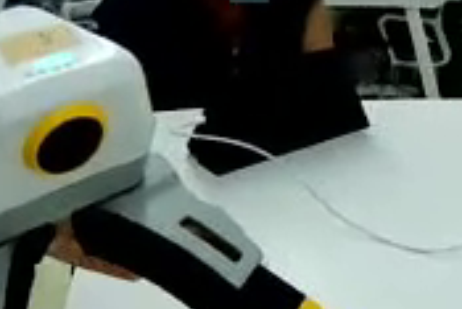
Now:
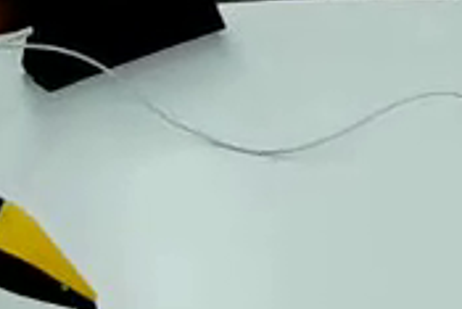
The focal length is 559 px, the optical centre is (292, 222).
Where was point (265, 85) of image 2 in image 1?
[414, 187]
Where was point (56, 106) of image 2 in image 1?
[226, 190]
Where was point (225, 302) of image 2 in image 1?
out of view
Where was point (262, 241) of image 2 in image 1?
out of view
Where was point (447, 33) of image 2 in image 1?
out of view
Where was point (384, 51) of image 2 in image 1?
out of view
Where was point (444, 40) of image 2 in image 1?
out of view
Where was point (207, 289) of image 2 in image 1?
out of view
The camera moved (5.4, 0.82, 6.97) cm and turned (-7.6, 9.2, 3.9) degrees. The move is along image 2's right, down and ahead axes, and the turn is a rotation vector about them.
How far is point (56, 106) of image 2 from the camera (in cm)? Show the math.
In image 1: (226, 190)
Lens distortion: too large to triangulate
Estimated depth ≈ 46.3 cm
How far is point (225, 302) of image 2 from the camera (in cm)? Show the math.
In image 1: out of view, so can't triangulate
Estimated depth ≈ 29.4 cm
